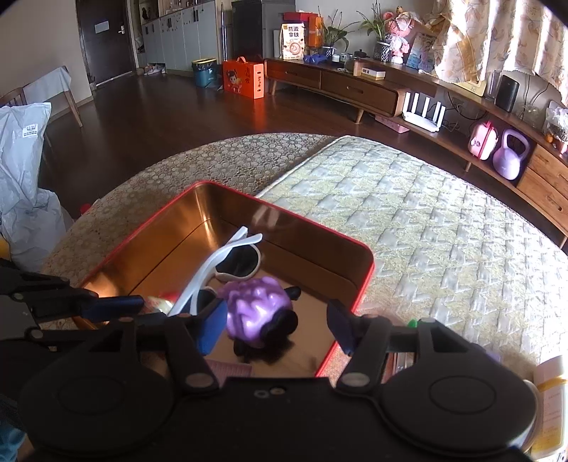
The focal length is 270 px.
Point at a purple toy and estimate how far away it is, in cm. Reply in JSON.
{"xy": [261, 316], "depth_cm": 17.4}
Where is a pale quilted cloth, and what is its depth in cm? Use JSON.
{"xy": [456, 258], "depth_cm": 26.4}
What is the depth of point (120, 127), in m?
1.807
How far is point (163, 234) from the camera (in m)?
0.238
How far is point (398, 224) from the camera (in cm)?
30.1
